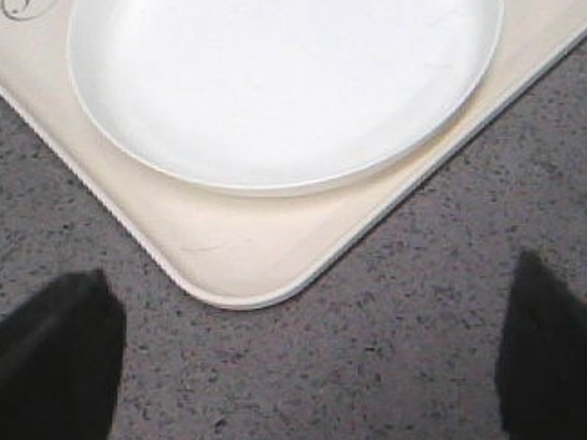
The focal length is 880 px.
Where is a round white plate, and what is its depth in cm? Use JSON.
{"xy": [295, 20], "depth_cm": 38.8}
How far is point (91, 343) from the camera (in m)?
0.108
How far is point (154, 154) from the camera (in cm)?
34.8
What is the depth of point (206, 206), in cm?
34.1
